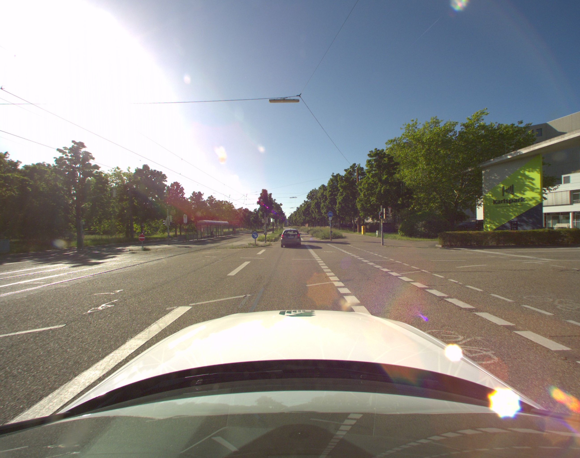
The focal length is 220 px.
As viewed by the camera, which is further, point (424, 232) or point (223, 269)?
point (424, 232)

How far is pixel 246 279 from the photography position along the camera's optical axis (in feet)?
22.1

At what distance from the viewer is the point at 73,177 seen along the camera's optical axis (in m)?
27.3

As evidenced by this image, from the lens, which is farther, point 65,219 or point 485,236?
point 65,219

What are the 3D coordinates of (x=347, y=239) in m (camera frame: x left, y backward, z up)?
(-5.89, -23.86, -1.30)

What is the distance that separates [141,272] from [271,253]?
23.1 feet

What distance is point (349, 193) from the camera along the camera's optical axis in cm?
3889

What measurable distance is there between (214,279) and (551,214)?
61.9 m

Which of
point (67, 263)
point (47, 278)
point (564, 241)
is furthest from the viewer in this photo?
point (564, 241)

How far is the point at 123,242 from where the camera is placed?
32.8 m

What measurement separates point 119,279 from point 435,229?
24326 millimetres

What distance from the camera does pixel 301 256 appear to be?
1177 centimetres

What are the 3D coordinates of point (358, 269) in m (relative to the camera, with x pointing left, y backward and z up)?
(-2.41, -8.07, -1.52)

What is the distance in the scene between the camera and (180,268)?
9.11 m

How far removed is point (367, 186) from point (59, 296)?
2490 centimetres

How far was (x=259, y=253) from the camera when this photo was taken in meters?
13.7

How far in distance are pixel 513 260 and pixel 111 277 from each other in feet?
52.2

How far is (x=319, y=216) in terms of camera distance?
70441mm

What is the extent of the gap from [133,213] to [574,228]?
5431 cm

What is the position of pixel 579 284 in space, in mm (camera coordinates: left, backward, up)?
(-7361, -5598, -1439)

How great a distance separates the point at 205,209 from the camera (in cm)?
6539

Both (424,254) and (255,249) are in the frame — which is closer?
(424,254)

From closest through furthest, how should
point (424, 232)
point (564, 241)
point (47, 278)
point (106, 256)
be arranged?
1. point (47, 278)
2. point (106, 256)
3. point (564, 241)
4. point (424, 232)
